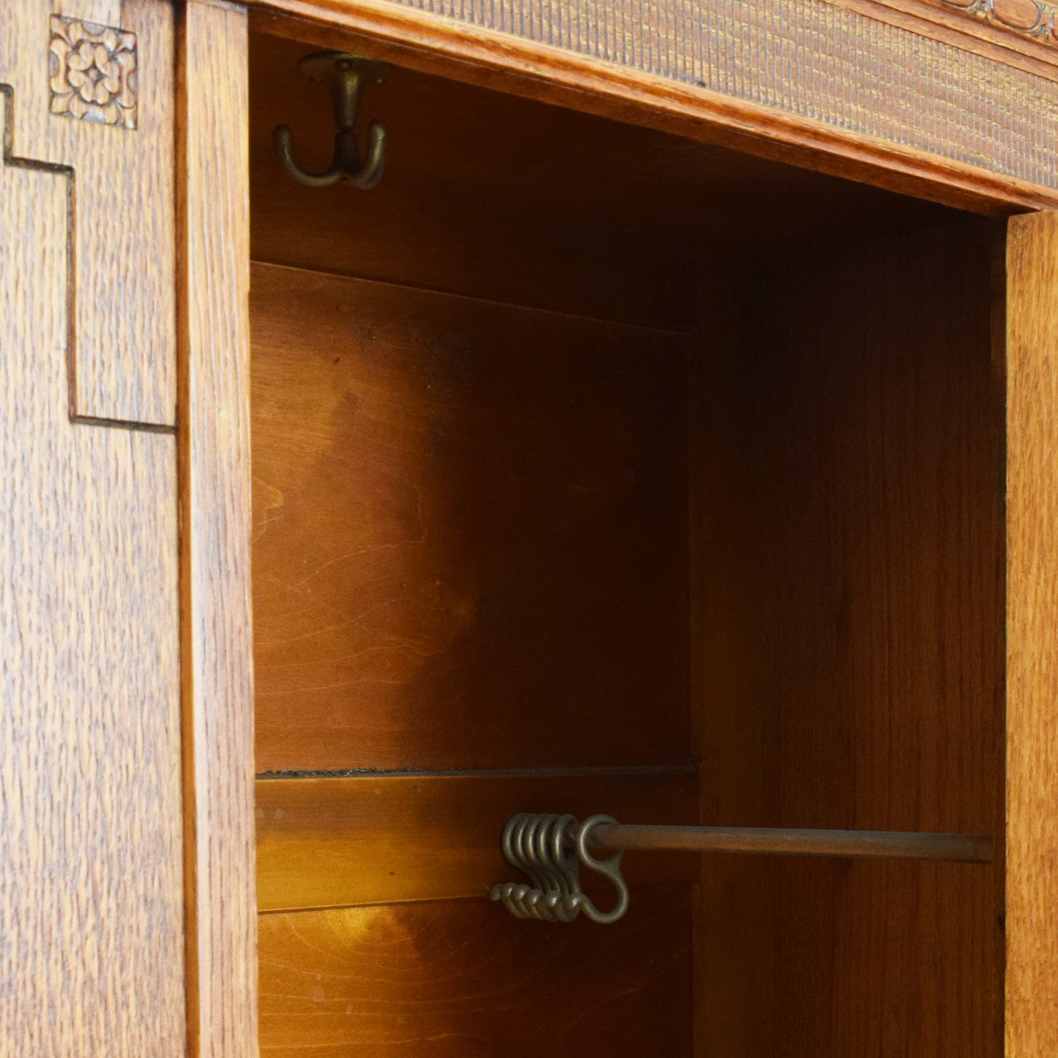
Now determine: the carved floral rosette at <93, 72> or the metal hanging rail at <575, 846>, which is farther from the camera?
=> the metal hanging rail
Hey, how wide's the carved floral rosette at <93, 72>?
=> 0.04 m
